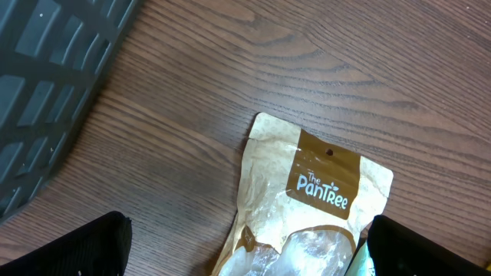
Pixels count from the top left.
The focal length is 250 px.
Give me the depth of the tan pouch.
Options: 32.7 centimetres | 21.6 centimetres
21.6 centimetres
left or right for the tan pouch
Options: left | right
right
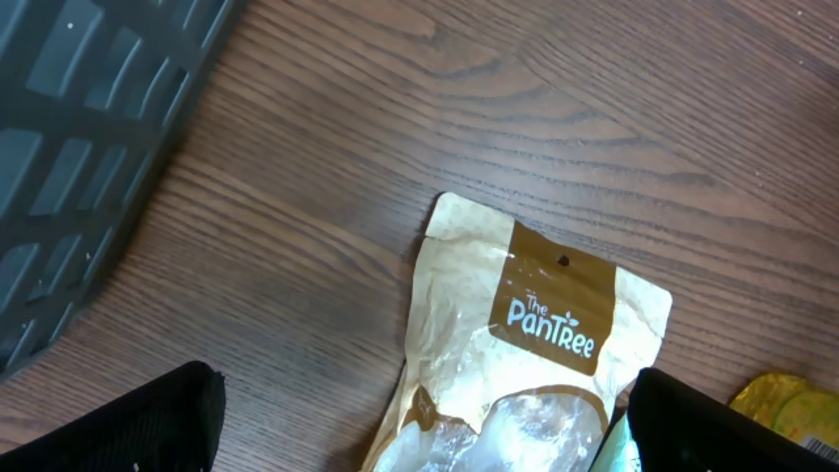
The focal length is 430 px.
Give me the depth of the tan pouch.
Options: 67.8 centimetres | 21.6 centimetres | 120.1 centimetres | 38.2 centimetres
21.6 centimetres
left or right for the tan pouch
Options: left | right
right
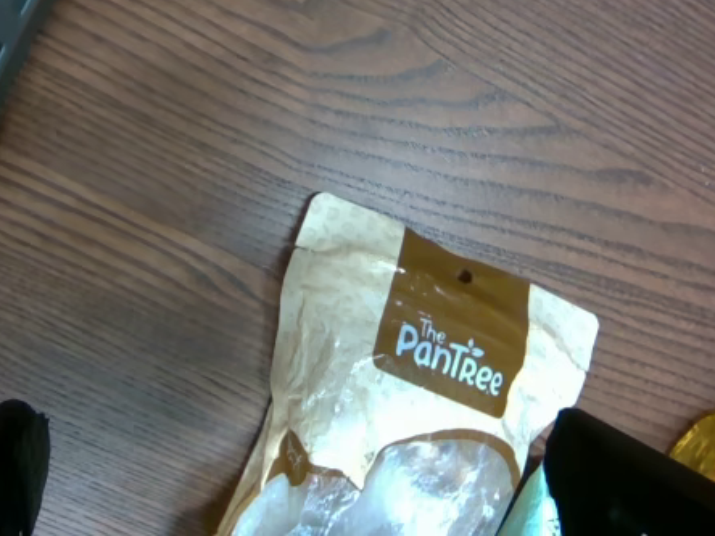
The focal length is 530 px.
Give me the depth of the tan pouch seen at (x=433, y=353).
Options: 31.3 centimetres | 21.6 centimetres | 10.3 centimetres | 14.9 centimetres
21.6 centimetres
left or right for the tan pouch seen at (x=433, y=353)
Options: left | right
right
